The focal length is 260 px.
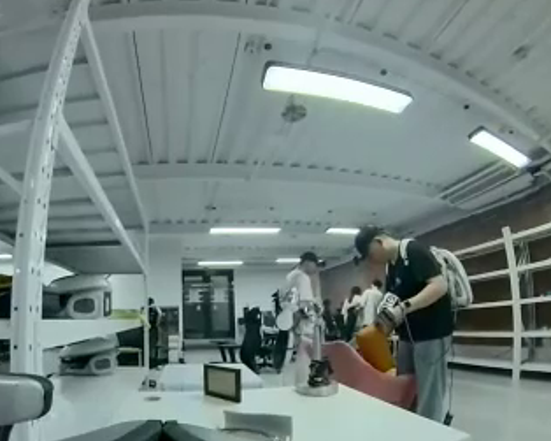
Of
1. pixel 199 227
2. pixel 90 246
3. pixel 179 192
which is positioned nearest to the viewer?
pixel 90 246

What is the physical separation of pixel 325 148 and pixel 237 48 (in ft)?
5.642

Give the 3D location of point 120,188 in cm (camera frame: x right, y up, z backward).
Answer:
(-92.9, 23.8, -147.2)

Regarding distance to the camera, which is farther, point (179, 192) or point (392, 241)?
point (179, 192)

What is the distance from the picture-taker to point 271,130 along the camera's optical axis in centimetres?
289.5

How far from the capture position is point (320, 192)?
173.94 inches

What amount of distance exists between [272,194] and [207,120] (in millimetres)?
1896

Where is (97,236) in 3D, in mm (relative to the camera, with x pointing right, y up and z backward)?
(-821, -41, -1061)

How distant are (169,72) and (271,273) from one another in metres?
3.949

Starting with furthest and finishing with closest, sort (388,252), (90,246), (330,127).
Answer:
(330,127) → (388,252) → (90,246)

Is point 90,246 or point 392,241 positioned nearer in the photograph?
point 90,246

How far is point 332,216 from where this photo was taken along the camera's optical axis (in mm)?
5387

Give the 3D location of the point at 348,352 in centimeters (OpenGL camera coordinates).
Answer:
(46.8, -73.6, -150.7)

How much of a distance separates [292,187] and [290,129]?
4.312ft

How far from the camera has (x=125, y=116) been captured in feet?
7.257

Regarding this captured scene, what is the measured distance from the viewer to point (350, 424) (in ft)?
1.856

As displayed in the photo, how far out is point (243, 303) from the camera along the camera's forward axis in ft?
15.834

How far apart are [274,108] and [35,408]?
109.10 inches

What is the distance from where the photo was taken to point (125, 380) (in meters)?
1.248

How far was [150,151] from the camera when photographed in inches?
108.84

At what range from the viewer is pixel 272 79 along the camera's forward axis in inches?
71.56

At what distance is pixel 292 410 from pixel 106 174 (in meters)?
1.436

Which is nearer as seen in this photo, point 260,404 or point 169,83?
point 260,404
